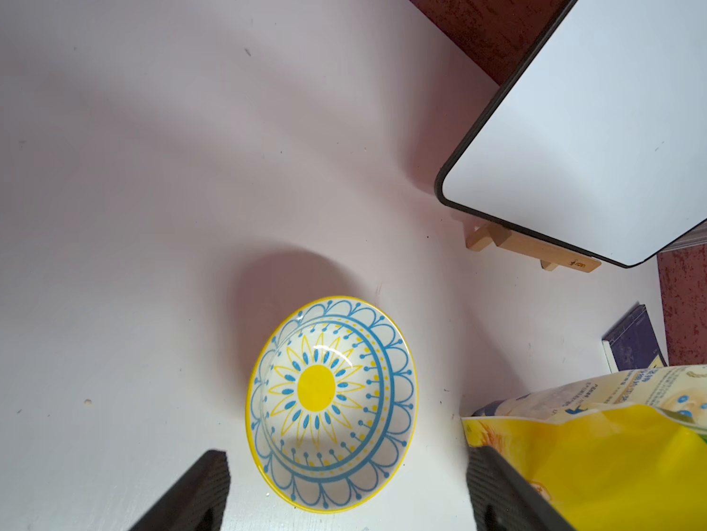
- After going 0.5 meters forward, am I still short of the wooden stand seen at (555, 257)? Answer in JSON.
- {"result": false}
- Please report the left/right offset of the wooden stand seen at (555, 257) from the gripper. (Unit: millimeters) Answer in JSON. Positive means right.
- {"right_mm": 240}
